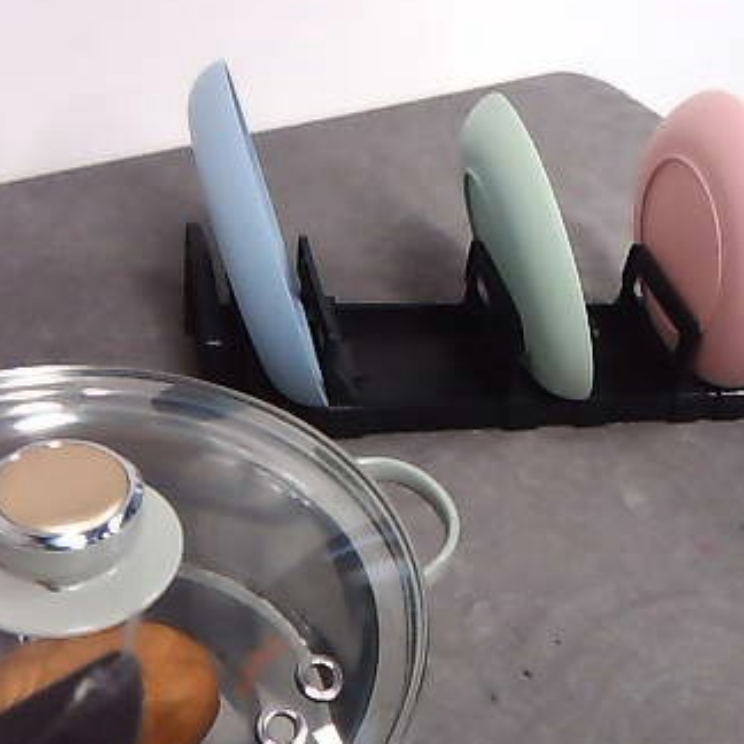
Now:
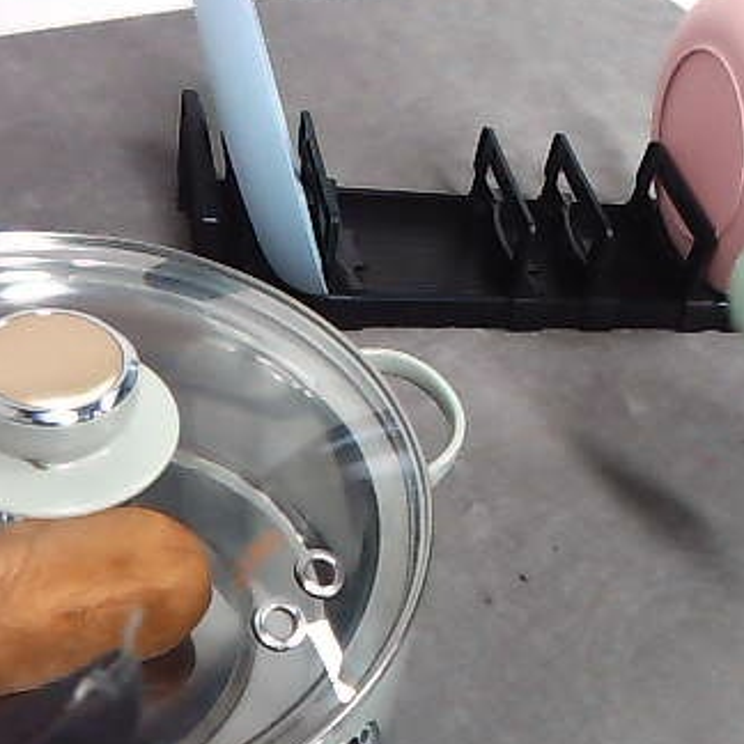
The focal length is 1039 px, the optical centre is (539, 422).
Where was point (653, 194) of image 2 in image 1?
[638, 292]
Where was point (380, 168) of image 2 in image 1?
[377, 283]
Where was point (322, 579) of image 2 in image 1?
[323, 683]
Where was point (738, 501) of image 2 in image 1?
[737, 587]
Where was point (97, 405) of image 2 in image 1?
[105, 527]
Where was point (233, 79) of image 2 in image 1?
[231, 213]
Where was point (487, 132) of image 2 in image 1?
[476, 243]
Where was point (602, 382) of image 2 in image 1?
[598, 475]
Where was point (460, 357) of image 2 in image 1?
[459, 458]
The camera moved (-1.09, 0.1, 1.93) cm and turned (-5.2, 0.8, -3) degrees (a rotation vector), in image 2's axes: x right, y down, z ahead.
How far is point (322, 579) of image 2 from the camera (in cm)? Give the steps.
In image 1: (323, 683)
Lens distortion: small
Corrected for the turn = (323, 683) rotated by (5.2, -0.8, 3) degrees = (301, 574)
Disparity in x = 301 − 322 = -21 px
Pixels from centre = 301 − 539 = -238 px
Depth = (focal length × move right − pixels from centre × move ahead) / disparity = (1039 × (-1.09) − (-238) × 1.93) / (-21) = (-1132.51 − (-459.34)) / (-21) = -673.17 / (-21) = 32.1 cm
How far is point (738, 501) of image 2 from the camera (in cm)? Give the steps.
In image 1: (737, 587)
Lens distortion: small
Corrected for the turn = (737, 587) rotated by (5.2, -0.8, 3) degrees = (714, 501)
Disparity in x = 714 − 738 = -24 px
Pixels from centre = 714 − 539 = 175 px
Depth = (focal length × move right − pixels from centre × move ahead) / disparity = (1039 × (-1.09) − 175 × 1.93) / (-24) = (-1132.51 − 337.75) / (-24) = -1470.26 / (-24) = 61.3 cm
